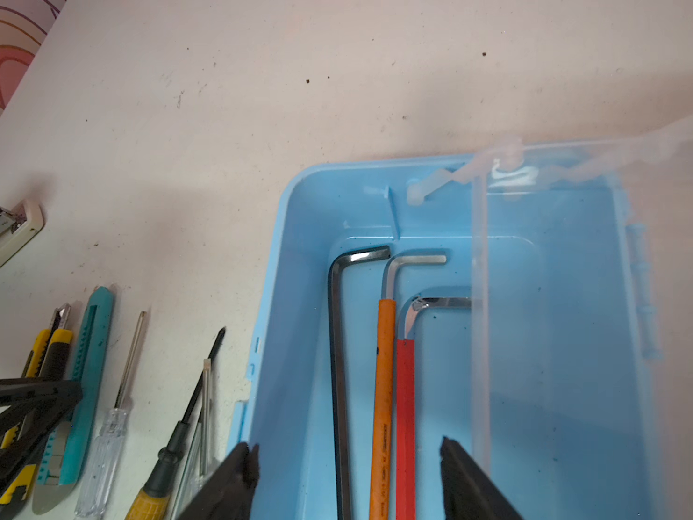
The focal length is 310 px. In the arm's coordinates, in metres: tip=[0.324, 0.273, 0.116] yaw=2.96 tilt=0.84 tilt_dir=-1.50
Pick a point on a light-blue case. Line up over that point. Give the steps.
Light-blue case: pixel (293, 315)
Spot straight below the gripper: (384, 429)
Error right in the image ~ -0.043 m
Error up in the image ~ 0.057 m
Image right, in the arm's axes = (cos(yaw), sin(yaw)) = (cos(2.96), sin(2.96)) = (-0.984, 0.181)
Image up, in the arm's axes = (-sin(yaw), cos(yaw)) = (-0.181, -0.984)
Move = error right * image right + error up * image up = -0.043 * (-0.984, 0.181) + 0.057 * (-0.181, -0.984) = (0.032, -0.064) m
New position = tip + move = (0.324, 0.273) + (0.032, -0.064) = (0.356, 0.209) m
Length of the move = sqrt(0.032**2 + (-0.064)**2) = 0.072 m
Lined up before moving (within 0.02 m)? 0.072 >= 0.02, so no
